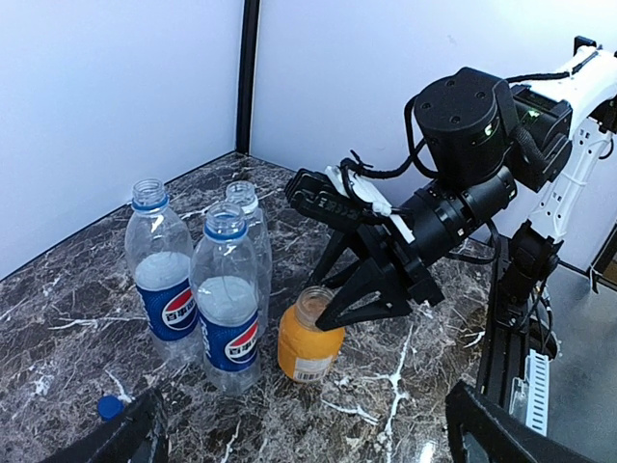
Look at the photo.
* **the point at 320,361 distance to camera (centimetres):** 30.1
* **distance between the point at 168,332 and the point at 119,48 (centimetres):** 52.5
* **sensor-to-point at 122,34 distance (centimetres):** 48.3
* **the point at 119,48 z distance from camera (centimetres):** 49.1
* **Distance (the point at 149,65, the point at 320,361) (centimetres):** 63.1
